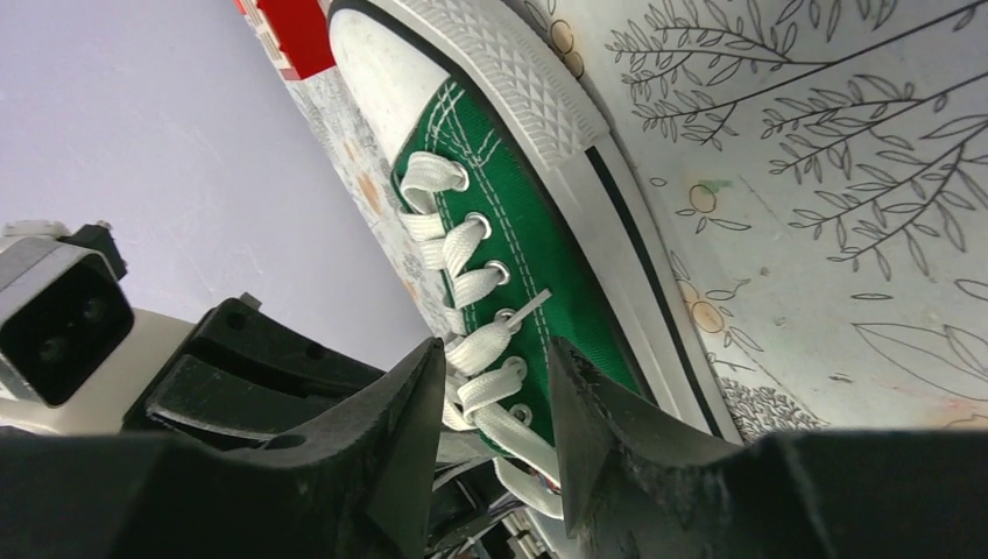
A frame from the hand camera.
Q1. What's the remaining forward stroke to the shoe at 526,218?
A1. 0.028 m

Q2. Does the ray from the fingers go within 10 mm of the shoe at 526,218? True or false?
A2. false

